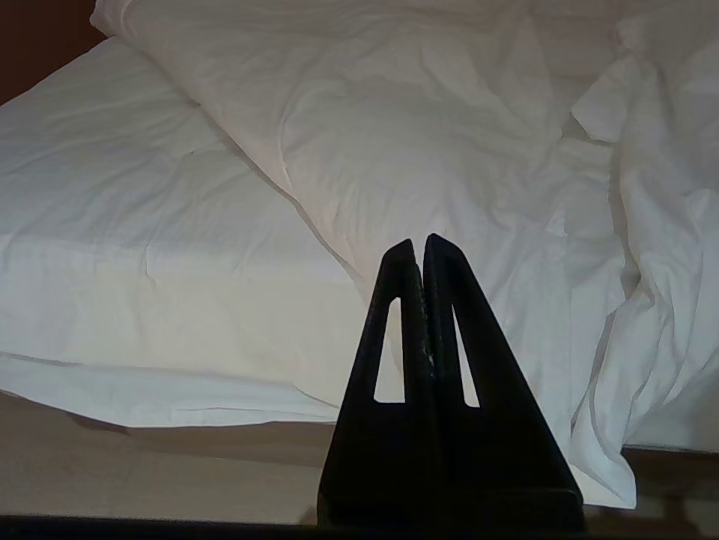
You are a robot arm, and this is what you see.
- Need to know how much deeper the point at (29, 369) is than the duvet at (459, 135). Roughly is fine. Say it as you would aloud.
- eighteen centimetres
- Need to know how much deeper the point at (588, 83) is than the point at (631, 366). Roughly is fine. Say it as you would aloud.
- twenty-eight centimetres
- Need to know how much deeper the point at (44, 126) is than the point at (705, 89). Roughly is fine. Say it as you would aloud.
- seventeen centimetres
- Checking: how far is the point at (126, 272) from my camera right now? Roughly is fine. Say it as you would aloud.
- fifty-two centimetres
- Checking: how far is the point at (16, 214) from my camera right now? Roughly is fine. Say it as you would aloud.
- fifty-six centimetres
